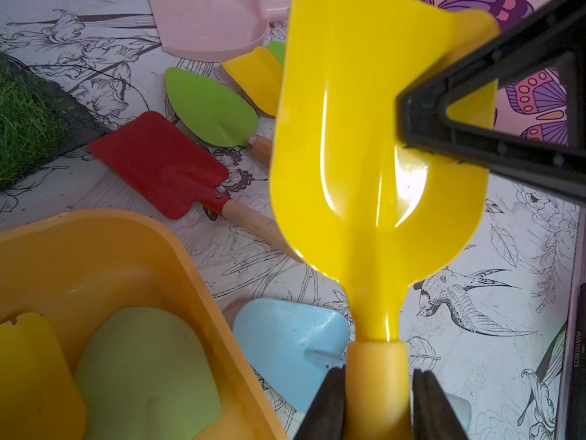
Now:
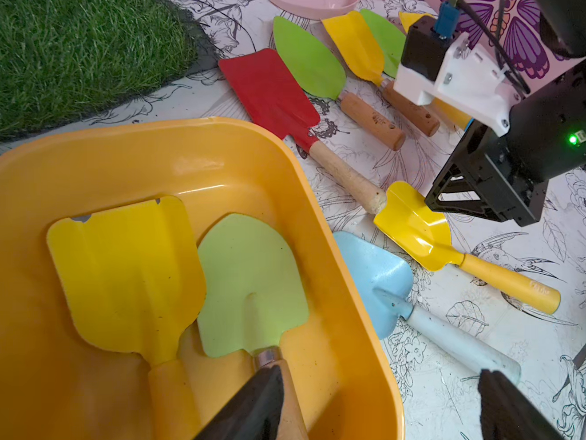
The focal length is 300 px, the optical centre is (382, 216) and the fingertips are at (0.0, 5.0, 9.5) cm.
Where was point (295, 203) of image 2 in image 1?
[185, 288]
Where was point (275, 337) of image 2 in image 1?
out of view
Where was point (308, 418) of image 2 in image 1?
out of view
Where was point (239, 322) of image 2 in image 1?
[138, 438]
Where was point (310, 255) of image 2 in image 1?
[213, 339]
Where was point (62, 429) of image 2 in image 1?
out of view
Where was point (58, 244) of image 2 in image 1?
out of view
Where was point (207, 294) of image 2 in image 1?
[89, 418]
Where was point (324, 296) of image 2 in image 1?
[237, 382]
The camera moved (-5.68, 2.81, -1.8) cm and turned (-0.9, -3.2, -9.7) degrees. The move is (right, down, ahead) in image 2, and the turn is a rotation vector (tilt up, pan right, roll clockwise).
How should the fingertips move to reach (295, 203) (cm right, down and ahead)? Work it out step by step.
In image 1: (185, 288)
Lens distortion: small
Corrected for the turn = (185, 288) rotated by (0.9, 3.2, 9.7) degrees = (200, 249)
Parallax in x = 200 - 295 = -95 px
Pixels from centre = 200 - 382 = -182 px
Depth = (focal length * move right - pixels from centre * move ahead) / parallax = (300 * (-5.68) - (-182) * (-1.8)) / (-95) = (-1704 - 327.6) / (-95) = -2031.6 / (-95) = 21.4 cm
Right of the camera = (x - centre x) * depth / focal length = (295 - 382) * 21.4 / 300 = -6.2 cm
Down from the camera = (y - centre y) * depth / focal length = (203 - 216) * 21.4 / 300 = -0.9 cm
Offset = (right, down, depth) - fingertips = (-6.2, -0.9, 21.4) - (0.0, 5.0, 9.5) = (-6.2, -5.9, 11.9) cm
Between the fingers? no
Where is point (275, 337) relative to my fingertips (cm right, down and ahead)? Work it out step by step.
In image 1: out of view, so can't triangulate
Depth: about 20.9 cm
Right of the camera: about -7.5 cm
Down from the camera: about 7.9 cm
Offset = (right, down, depth) - fingertips = (-7.5, 7.9, 20.9) - (0.0, 5.0, 9.5) = (-7.5, 2.9, 11.4) cm
Between the fingers? no
